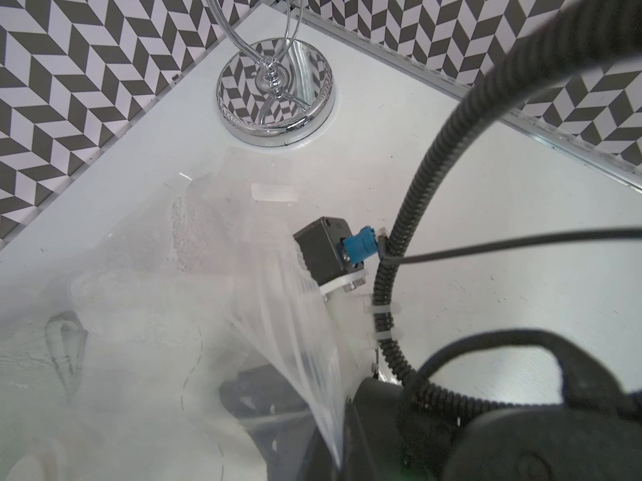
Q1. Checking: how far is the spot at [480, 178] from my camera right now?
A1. Approximately 30.0 cm

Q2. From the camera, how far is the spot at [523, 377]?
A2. Approximately 23.1 cm

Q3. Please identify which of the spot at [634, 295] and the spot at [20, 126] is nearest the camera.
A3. The spot at [634, 295]

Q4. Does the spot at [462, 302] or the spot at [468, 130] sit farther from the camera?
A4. The spot at [462, 302]

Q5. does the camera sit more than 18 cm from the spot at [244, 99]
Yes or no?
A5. Yes

